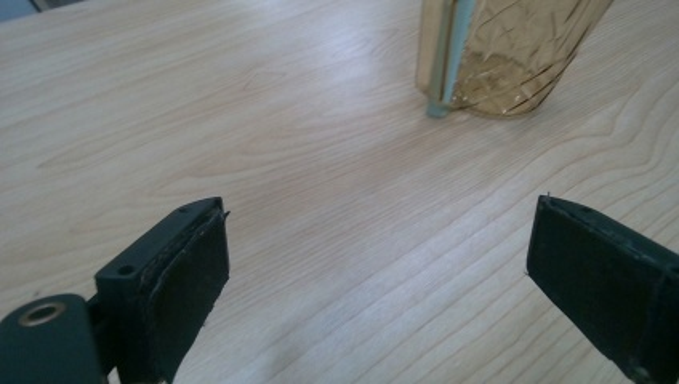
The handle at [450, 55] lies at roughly 169 millimetres from the camera.
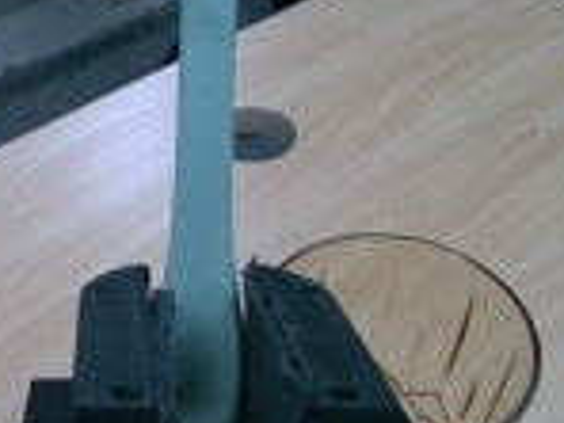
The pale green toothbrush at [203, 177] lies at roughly 99 millimetres from the camera.
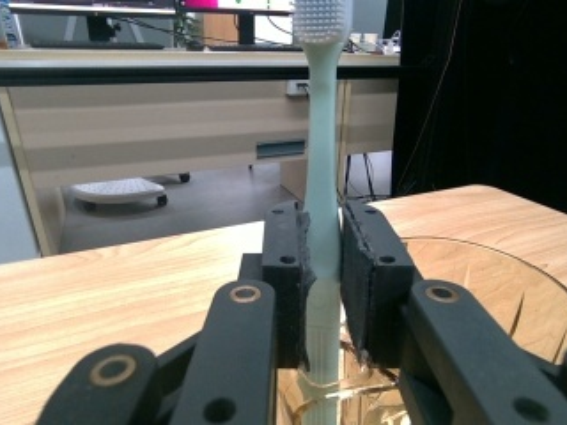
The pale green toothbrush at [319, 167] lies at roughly 98 millimetres from the camera.
